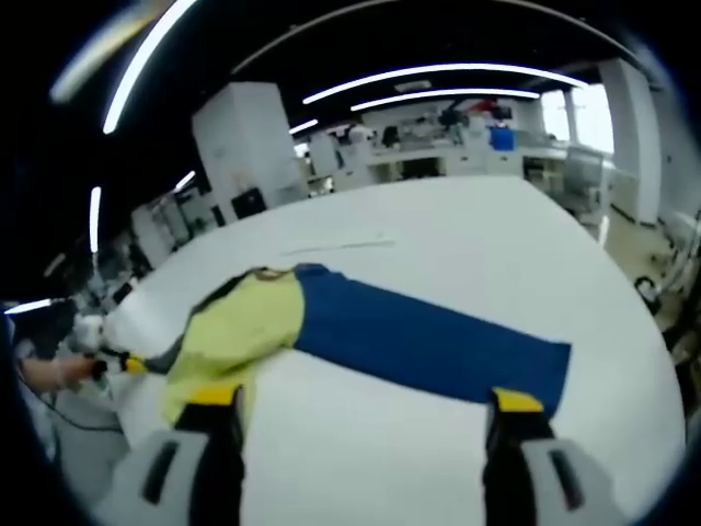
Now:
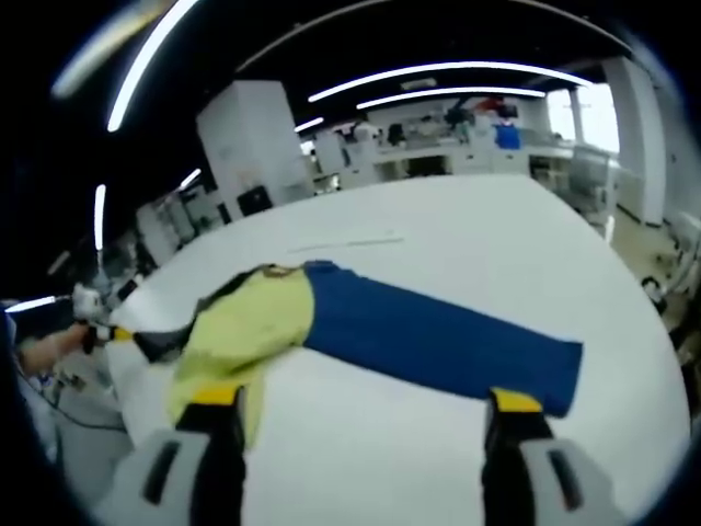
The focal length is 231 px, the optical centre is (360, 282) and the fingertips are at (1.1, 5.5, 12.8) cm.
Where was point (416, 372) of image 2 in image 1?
[407, 374]
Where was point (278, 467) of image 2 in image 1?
[272, 467]
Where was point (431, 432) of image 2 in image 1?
[423, 433]
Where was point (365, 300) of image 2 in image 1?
[355, 303]
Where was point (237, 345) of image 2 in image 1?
[228, 347]
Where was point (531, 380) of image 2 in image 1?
[520, 382]
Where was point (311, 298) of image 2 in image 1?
[302, 301]
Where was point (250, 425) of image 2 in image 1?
[245, 425]
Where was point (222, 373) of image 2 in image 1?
[215, 374]
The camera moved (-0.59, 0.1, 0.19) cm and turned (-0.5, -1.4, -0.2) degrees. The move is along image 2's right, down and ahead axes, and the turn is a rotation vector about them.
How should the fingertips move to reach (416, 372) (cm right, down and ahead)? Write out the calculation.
Match in image 1: (407, 374)
Lens distortion: small
With the camera's turn undone = (407, 374) rotated by (0.5, 1.4, 0.2) degrees = (412, 372)
Shift in x = 412 − 416 = -4 px, too small to triangulate
Depth ≈ 20.5 cm
Right of the camera ≈ 5.4 cm
Down from the camera ≈ 8.6 cm
From the fingertips = (right, down, depth) − fingertips = (5.4, 8.6, 20.5) − (1.1, 5.5, 12.8) = (4.3, 3.1, 7.7) cm
Is that point where the fingertips would close? no
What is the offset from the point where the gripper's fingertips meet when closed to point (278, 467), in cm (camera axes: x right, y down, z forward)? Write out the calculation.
Match in image 1: (272, 467)
Lens distortion: too large to triangulate
Depth ≈ 14.9 cm
Right of the camera ≈ -7.4 cm
Down from the camera ≈ 16.8 cm
From the fingertips = (right, down, depth) − fingertips = (-7.4, 16.8, 14.9) − (1.1, 5.5, 12.8) = (-8.5, 11.3, 2.1) cm
Is that point where the fingertips would close? no
